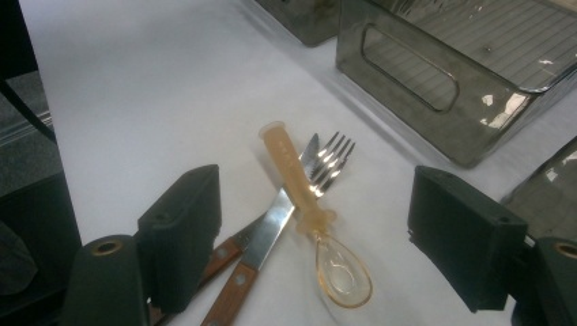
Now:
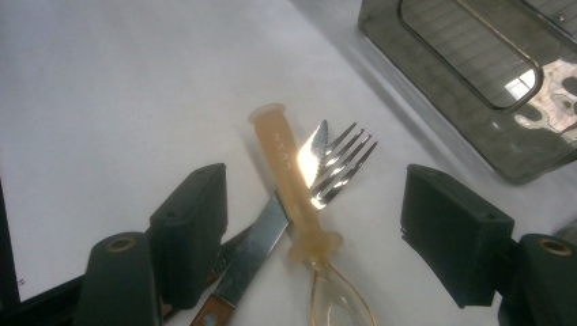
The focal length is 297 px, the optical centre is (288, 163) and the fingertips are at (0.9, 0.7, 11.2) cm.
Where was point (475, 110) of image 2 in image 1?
[430, 118]
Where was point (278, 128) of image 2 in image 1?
[281, 138]
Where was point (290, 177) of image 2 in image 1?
[294, 173]
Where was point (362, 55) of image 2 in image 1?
[341, 86]
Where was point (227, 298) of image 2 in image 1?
[251, 263]
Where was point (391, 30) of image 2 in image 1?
[360, 67]
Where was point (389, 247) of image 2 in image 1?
[375, 222]
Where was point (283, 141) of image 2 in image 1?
[286, 147]
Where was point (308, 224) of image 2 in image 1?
[309, 206]
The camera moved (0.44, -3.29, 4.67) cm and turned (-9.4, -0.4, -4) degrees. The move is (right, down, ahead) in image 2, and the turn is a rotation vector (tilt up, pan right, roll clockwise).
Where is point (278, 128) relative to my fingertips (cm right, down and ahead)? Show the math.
Same point in image 1: (281, 138)
Lens distortion: small
With the camera's turn undone = (281, 138) rotated by (9.4, 0.4, 4) degrees = (286, 87)
Parallax in y = 87 - 128 = -41 px
Pixels from centre = 87 - 163 = -76 px
Depth = (focal length × move down - pixels from centre × move ahead) / parallax = (297 × (-3.29) - (-76) × 4.67) / (-41) = (-977.13 - (-354.92)) / (-41) = -622.21 / (-41) = 15.2 cm
Right of the camera = (x - centre x) × depth / focal length = (278 - 288) × 15.2 / 297 = -0.5 cm
Down from the camera = (y - centre y) × depth / focal length = (128 - 163) × 15.2 / 297 = -1.8 cm
Offset = (right, down, depth) - fingertips = (-0.5, -1.8, 15.2) - (0.9, 0.7, 11.2) = (-1.4, -2.5, 4.0) cm
Between the fingers? no
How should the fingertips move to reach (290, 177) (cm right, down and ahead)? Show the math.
Same point in image 1: (294, 173)
Lens distortion: small
With the camera's turn undone = (294, 173) rotated by (9.4, 0.4, 4) degrees = (297, 125)
Parallax in y = 125 - 177 = -52 px
Pixels from centre = 125 - 163 = -38 px
Depth = (focal length × move down - pixels from centre × move ahead) / parallax = (297 × (-3.29) - (-38) × 4.67) / (-52) = (-977.13 - (-177.46)) / (-52) = -799.67 / (-52) = 15.4 cm
Right of the camera = (x - centre x) × depth / focal length = (290 - 288) × 15.4 / 297 = 0.1 cm
Down from the camera = (y - centre y) × depth / focal length = (177 - 163) × 15.4 / 297 = 0.7 cm
Offset = (right, down, depth) - fingertips = (0.1, 0.7, 15.4) - (0.9, 0.7, 11.2) = (-0.8, 0.0, 4.2) cm
Between the fingers? no
